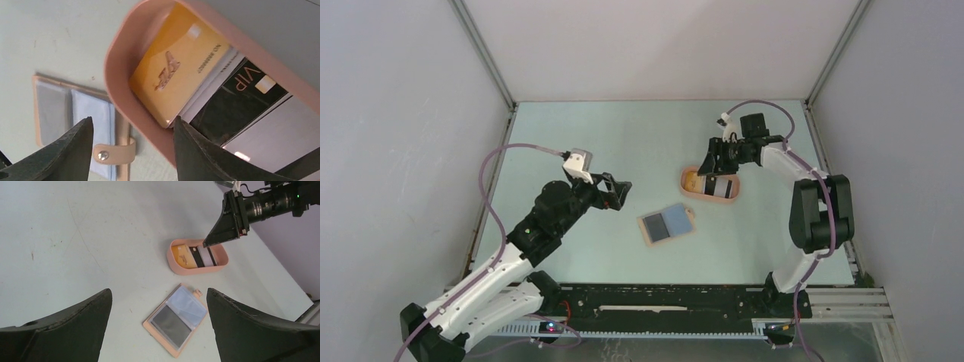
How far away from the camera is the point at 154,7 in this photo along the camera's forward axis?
19.2 centimetres

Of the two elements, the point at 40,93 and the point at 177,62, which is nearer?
the point at 177,62

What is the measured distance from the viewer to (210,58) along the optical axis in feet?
0.611

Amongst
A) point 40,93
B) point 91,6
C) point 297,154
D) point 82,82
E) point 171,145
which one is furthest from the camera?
point 40,93

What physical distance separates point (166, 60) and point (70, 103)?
0.496ft

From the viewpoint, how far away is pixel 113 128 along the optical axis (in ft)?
0.891

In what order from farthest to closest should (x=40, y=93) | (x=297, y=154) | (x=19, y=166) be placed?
(x=40, y=93), (x=297, y=154), (x=19, y=166)

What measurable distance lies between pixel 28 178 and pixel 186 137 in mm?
68

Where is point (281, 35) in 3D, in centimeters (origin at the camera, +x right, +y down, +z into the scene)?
(8.1, -3.7, 18.7)

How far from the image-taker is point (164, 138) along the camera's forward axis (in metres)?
0.216

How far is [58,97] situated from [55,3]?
0.109 meters

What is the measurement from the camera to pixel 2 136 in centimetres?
42.7

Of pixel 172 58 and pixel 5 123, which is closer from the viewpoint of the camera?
pixel 172 58

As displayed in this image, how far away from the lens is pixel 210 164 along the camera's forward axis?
8.7 cm

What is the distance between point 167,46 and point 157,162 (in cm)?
12.2

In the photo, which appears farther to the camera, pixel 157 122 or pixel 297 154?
pixel 157 122

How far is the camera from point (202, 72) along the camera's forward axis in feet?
0.627

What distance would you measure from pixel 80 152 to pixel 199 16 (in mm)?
107

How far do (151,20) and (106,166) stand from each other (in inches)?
7.05

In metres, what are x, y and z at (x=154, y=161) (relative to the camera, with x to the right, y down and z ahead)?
(-0.006, 0.071, 0.267)

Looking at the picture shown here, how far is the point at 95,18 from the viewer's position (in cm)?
26.4

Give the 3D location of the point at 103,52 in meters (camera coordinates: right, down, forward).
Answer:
(-0.058, -0.039, 0.269)

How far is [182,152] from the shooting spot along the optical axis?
12.4 centimetres
